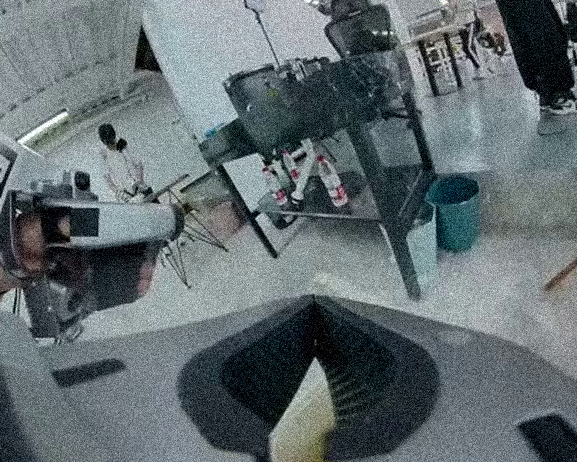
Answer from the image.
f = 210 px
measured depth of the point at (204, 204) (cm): 302
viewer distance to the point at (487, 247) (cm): 71
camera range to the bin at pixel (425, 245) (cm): 71
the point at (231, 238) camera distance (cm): 212
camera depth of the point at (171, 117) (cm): 419
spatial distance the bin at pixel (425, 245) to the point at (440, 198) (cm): 28
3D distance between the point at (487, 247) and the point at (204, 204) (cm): 313
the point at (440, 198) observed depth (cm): 82
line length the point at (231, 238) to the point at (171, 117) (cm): 392
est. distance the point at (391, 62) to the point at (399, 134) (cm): 119
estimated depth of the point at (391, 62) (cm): 48
